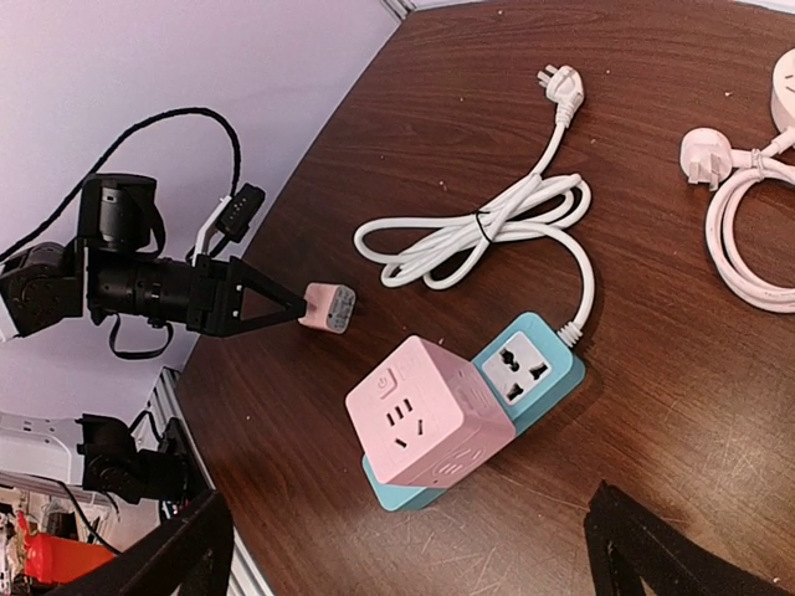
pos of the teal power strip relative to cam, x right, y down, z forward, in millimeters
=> [92, 44, 223]
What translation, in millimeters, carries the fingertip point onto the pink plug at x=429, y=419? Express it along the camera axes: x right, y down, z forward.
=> [11, 4, 102]
